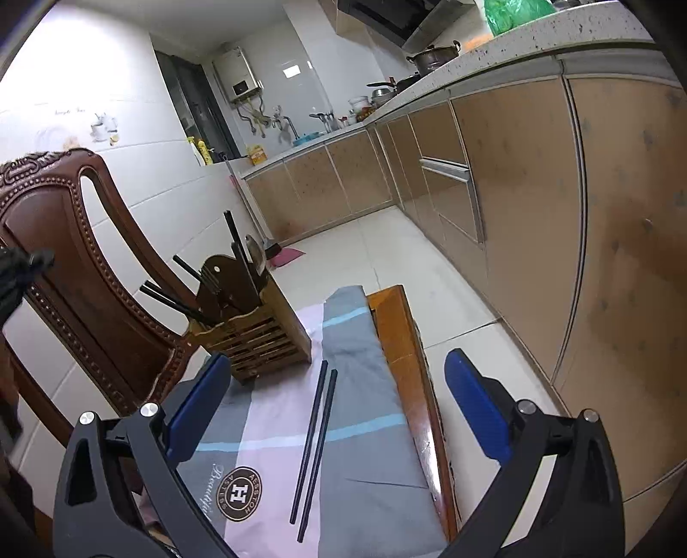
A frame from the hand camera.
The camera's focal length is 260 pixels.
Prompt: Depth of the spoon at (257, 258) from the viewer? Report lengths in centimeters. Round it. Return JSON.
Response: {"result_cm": 36}

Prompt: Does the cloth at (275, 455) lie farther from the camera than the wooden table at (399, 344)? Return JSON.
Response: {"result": false}

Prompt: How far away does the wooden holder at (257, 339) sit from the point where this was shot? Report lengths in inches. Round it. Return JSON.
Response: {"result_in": 14}

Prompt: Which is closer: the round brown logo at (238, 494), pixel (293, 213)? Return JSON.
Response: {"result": "round brown logo at (238, 494)"}

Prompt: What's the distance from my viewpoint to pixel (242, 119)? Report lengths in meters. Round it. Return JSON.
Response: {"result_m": 2.28}

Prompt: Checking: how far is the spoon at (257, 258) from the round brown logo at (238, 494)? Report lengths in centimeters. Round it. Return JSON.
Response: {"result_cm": 32}

